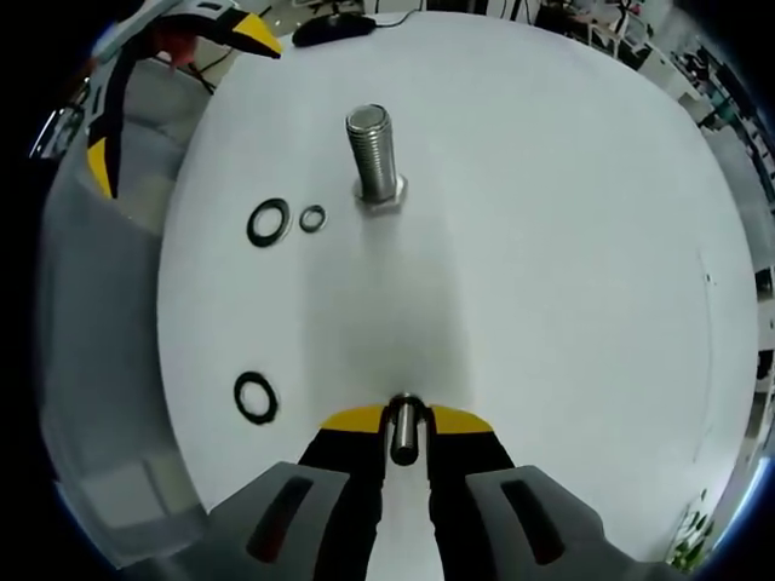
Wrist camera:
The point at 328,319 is 0.000 m above the table.
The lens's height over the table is 0.140 m.
